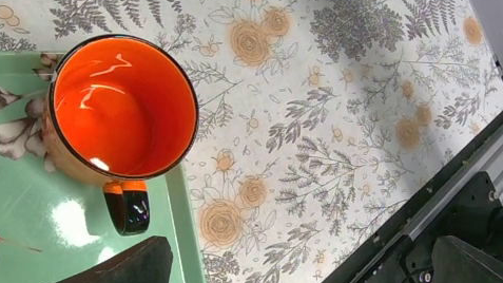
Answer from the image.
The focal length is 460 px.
> In the camera's view, which direction should the gripper travel to reach the handle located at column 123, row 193, left or right?
Left
> If I push the handle from its left side, will it move toward the centre or away from the centre of the photo?
Toward the centre
